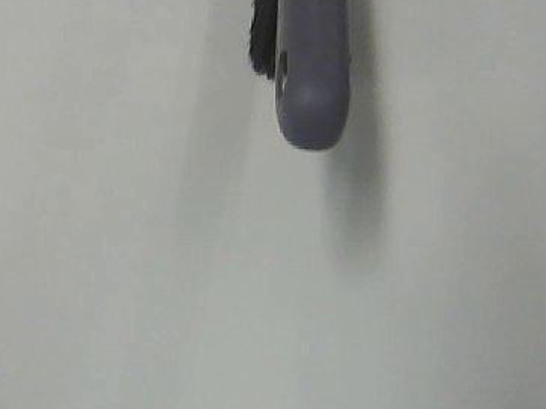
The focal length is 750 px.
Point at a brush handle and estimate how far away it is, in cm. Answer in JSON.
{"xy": [315, 24], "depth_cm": 27.0}
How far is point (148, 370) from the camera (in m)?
0.36
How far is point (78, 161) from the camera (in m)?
0.40
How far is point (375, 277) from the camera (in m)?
0.38
